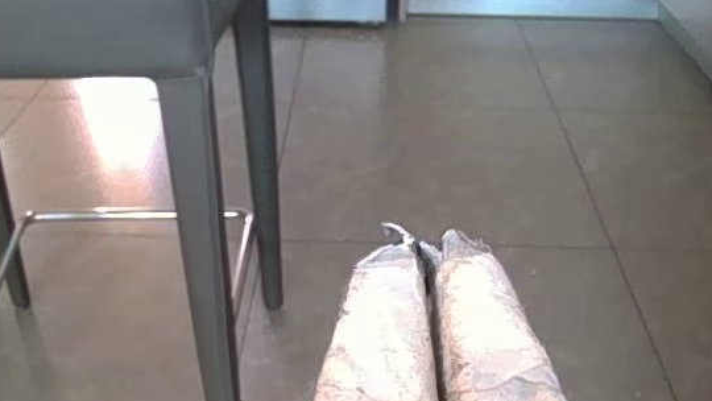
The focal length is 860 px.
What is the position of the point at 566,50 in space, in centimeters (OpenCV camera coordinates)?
(56.9, -39.7, 237.5)

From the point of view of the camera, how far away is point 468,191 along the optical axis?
167.8cm

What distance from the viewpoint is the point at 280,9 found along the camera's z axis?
2529mm

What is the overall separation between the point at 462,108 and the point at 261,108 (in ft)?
3.18

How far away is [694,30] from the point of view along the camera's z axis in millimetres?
2180

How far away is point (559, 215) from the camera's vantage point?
160.5 centimetres

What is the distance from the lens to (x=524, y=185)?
171.1cm

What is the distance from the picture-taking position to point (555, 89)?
2153 millimetres

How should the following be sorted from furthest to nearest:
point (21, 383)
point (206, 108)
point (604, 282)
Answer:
point (604, 282) → point (21, 383) → point (206, 108)

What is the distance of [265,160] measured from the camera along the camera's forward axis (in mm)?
1191

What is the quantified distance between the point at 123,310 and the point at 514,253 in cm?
66.8

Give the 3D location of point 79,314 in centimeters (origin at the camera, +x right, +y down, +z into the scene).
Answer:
(-42.8, 17.7, 130.8)

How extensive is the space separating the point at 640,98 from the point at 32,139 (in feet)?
4.61

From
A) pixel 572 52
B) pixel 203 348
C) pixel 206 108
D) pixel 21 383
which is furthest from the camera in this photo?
pixel 572 52

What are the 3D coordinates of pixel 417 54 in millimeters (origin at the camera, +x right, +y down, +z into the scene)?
(166, -383, 2358)

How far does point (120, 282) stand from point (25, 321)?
0.16 metres

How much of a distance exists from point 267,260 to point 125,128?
769mm

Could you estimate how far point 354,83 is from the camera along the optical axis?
2.17 metres

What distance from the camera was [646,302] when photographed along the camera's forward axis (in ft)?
4.45

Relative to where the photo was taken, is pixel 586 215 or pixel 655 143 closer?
pixel 586 215

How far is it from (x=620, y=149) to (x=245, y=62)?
1011 mm

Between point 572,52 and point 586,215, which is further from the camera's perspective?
point 572,52

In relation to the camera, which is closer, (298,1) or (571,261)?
(571,261)
